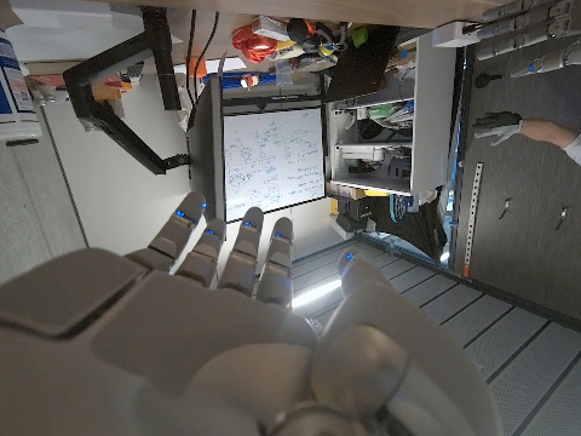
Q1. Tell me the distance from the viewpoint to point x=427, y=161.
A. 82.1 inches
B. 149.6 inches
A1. A

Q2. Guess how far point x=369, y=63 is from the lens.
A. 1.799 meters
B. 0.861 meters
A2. B

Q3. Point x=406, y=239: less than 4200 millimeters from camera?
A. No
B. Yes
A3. B

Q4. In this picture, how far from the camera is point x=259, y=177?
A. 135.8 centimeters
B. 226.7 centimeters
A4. B

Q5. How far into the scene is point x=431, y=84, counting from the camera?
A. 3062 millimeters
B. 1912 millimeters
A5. B

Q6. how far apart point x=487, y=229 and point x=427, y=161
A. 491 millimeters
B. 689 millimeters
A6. B

